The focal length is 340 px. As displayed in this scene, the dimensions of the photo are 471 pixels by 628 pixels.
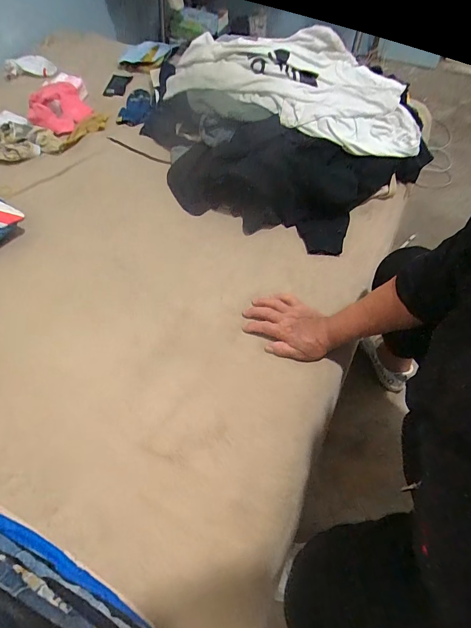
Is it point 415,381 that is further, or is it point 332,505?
point 332,505

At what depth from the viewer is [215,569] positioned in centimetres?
46.7

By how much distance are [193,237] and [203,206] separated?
0.331 ft

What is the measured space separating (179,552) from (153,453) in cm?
14.2

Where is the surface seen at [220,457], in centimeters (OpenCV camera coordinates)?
(-2.4, 22.7, 54.5)

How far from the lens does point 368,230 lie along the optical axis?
0.804 metres

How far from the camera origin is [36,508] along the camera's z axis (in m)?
0.506

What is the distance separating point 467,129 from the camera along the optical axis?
1.324 metres

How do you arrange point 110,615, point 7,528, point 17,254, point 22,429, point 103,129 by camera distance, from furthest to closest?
point 103,129 → point 17,254 → point 22,429 → point 7,528 → point 110,615

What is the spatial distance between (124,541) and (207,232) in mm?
639

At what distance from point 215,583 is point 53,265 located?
70.7 centimetres

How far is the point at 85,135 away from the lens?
1.019m

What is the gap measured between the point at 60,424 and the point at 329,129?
850 millimetres

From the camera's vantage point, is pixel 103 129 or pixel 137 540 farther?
pixel 103 129

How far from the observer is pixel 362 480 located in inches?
32.89

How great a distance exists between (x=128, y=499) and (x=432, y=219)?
52.24 inches

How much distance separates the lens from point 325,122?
80.8 cm

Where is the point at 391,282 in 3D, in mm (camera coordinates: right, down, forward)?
(248, -51, 545)

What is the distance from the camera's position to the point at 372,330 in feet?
1.880

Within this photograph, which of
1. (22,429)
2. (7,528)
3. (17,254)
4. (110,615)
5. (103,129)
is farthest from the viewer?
(103,129)

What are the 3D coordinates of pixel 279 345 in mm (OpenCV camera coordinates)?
(82, 60, 642)

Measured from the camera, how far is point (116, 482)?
0.529 m

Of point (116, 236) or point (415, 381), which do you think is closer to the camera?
point (415, 381)
